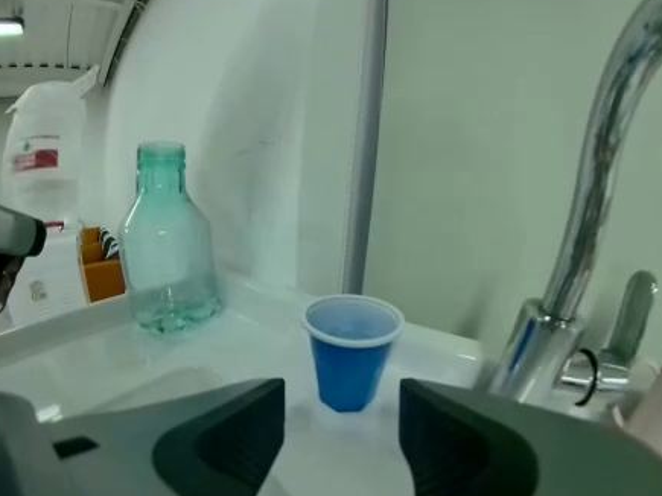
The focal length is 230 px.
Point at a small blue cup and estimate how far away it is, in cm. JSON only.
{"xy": [350, 353], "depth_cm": 14.8}
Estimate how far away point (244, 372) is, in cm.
21.3
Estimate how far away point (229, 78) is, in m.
0.319
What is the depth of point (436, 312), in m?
0.332
